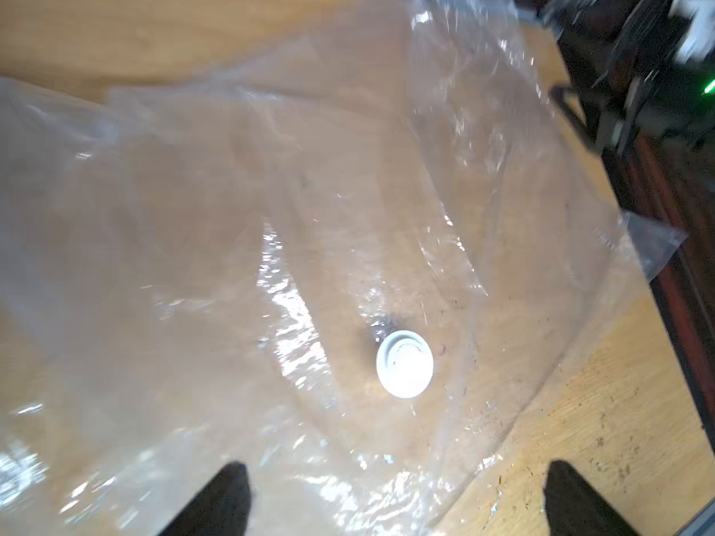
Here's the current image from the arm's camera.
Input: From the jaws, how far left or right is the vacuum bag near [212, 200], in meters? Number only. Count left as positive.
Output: +0.149
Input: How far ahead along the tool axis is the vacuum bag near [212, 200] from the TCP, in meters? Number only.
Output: 0.259
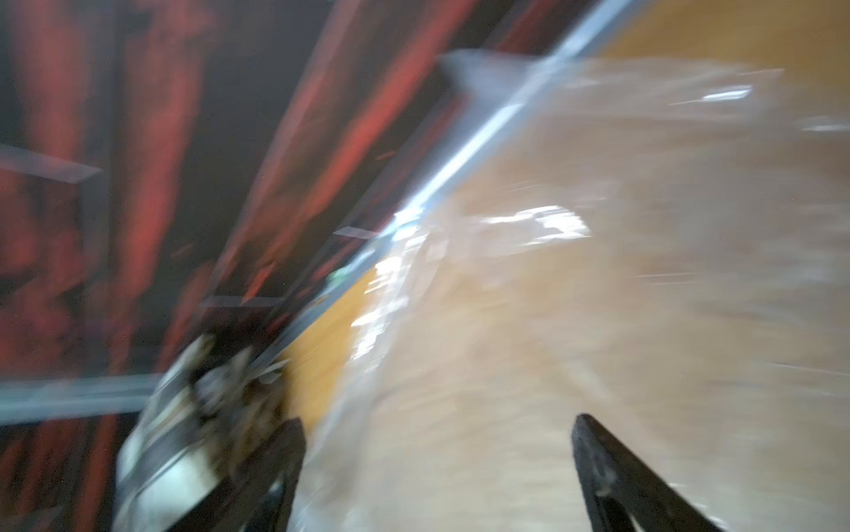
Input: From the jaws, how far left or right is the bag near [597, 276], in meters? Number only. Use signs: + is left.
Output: -0.109
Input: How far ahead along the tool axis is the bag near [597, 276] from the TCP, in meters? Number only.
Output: 0.108
